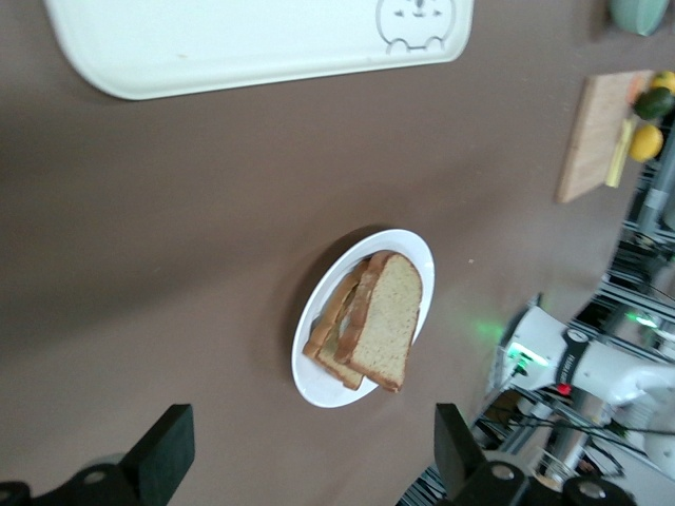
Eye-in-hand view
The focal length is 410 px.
The offset in depth of the spot at pixel (314, 483) relative to the spot at pixel (93, 343) is 0.285 metres.
The z-distance from the camera to the plate seen at (327, 388) is 0.475 metres.
The estimated distance from the plate seen at (327, 388) to the spot at pixel (622, 19) is 0.753 metres.
Seen from the camera, the spot at pixel (489, 390) lies at a depth of 0.985 metres.
The spot at pixel (354, 169) sits 0.408 metres from the camera.
Given the spot at pixel (622, 19) and the spot at pixel (218, 72), the farther one from the lens is the spot at pixel (622, 19).
A straight line from the spot at pixel (489, 390) to the spot at pixel (218, 72) would be 0.947 metres long.
The camera is separated from the spot at pixel (22, 426) by 0.279 metres.
